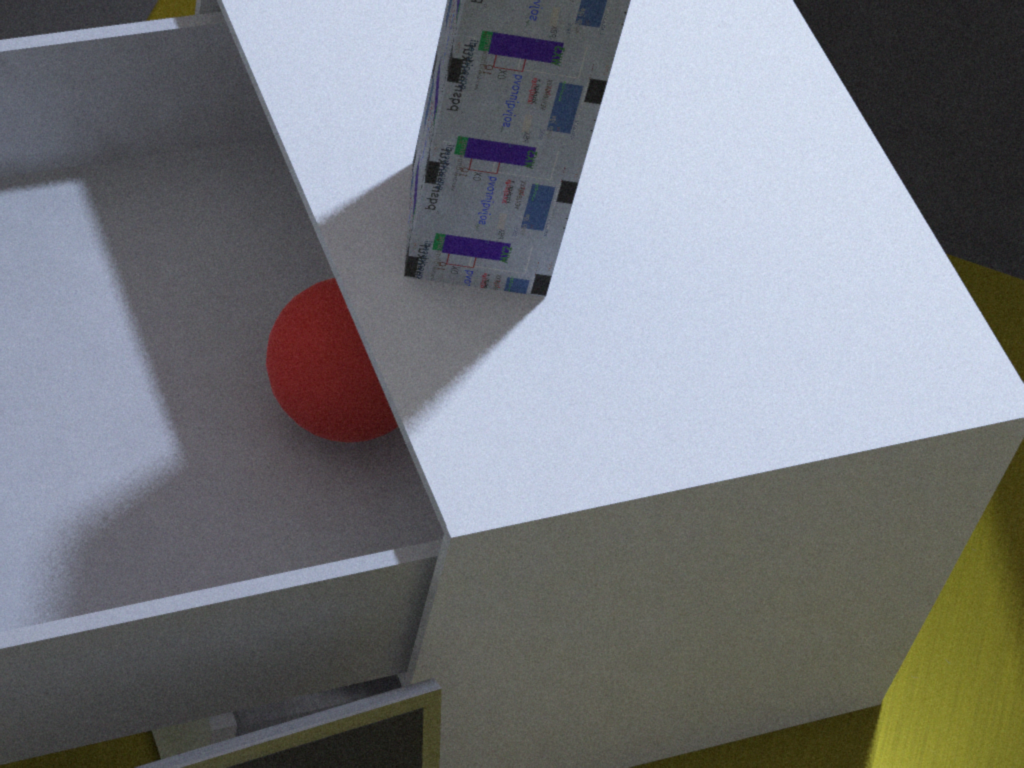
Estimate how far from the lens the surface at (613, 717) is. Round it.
around 4 ft
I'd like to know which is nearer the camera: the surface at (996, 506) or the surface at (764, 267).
the surface at (764, 267)
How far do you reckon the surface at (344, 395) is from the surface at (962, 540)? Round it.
around 1 ft
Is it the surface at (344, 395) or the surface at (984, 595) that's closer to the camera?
the surface at (344, 395)
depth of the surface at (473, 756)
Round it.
around 4 ft
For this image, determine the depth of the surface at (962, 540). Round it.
around 4 ft
